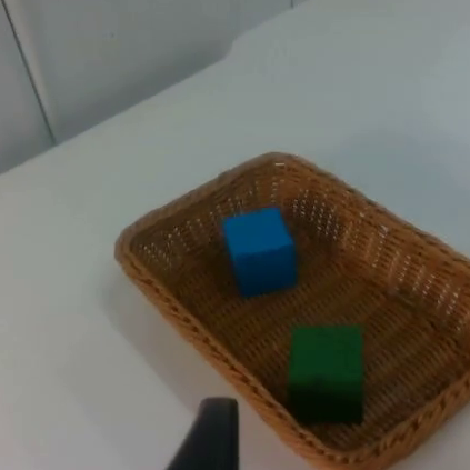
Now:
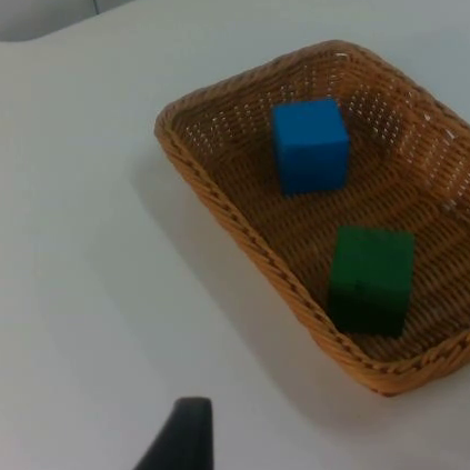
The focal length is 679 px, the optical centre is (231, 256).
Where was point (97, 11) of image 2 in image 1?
[53, 142]
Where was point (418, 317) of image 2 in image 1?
[377, 401]
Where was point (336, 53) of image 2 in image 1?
[274, 164]
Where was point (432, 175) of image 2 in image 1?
[374, 265]
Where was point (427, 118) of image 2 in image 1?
[361, 215]
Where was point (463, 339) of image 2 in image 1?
[415, 421]
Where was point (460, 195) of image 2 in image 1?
[401, 281]
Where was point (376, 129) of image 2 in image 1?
[319, 227]
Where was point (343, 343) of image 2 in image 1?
[306, 438]
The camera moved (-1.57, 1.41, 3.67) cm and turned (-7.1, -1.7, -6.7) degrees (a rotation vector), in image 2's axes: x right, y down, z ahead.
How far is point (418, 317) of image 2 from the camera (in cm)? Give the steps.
Same point in image 1: (377, 401)
Lens distortion: small
With the camera's turn undone = (377, 401) rotated by (7.1, 1.7, 6.7) degrees = (382, 333)
Shift in x = 382 - 418 = -36 px
Pixels from centre = 382 - 231 = 151 px
Depth = (focal length * move right - pixels from centre * move ahead) / shift = (679 * (-1.57) - 151 * 3.67) / (-36) = (-1066.03 - 554.17) / (-36) = -1620.2 / (-36) = 45.0 cm
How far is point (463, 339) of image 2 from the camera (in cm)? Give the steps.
Same point in image 1: (415, 421)
Lens distortion: small
With the camera's turn undone = (415, 421) rotated by (7.1, 1.7, 6.7) degrees = (417, 356)
Shift in x = 417 - 463 = -46 px
Pixels from centre = 417 - 231 = 186 px
Depth = (focal length * move right - pixels from centre * move ahead) / shift = (679 * (-1.57) - 186 * 3.67) / (-46) = (-1066.03 - 682.62) / (-46) = -1748.65 / (-46) = 38.0 cm
